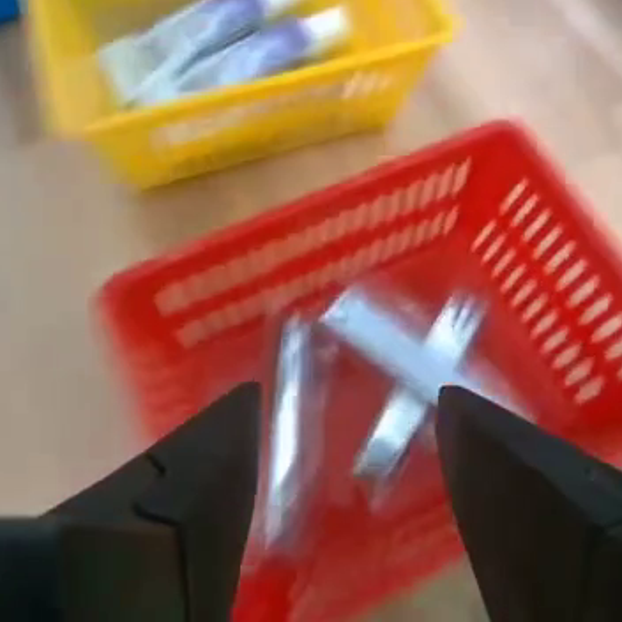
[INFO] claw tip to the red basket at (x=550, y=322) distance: 12.8 centimeters
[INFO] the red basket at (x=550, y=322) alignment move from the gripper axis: right by 7.9 centimeters; down by 2.2 centimeters
